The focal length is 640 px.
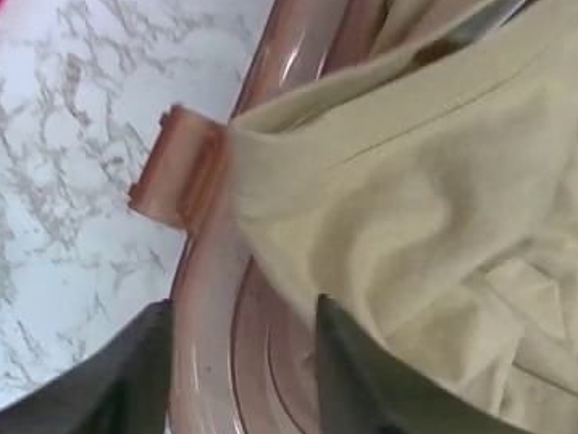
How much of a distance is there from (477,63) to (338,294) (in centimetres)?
8.1

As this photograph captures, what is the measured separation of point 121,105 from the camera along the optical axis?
12.62 inches

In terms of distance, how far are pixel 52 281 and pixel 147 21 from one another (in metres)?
0.14

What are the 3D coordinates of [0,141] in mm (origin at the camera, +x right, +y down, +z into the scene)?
(-154, -41, 330)

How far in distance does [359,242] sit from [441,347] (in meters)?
0.04

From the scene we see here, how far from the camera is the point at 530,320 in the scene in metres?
0.24

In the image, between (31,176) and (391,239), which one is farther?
(31,176)

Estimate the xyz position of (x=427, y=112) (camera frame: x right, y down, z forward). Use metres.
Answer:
(0.042, -0.032, 0.197)

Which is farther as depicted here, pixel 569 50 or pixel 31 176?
pixel 31 176

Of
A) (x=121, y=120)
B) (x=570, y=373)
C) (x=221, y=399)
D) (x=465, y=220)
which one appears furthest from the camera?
(x=121, y=120)

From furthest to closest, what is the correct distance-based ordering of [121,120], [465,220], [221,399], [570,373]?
[121,120], [570,373], [221,399], [465,220]

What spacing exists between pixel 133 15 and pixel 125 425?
0.28 m

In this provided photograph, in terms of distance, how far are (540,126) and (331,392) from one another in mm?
129

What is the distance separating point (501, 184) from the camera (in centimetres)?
19.3

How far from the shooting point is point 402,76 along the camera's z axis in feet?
0.64

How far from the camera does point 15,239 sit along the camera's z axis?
32.6 centimetres

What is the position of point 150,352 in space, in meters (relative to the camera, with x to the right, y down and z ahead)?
(-0.024, 0.023, 0.108)

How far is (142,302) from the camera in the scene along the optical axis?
31.5 cm

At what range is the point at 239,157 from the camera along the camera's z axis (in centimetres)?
18.5

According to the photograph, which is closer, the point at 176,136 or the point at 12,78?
the point at 176,136

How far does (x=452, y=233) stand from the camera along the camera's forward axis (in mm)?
190

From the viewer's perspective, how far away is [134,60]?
32.0 centimetres

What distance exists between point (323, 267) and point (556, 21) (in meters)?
0.10
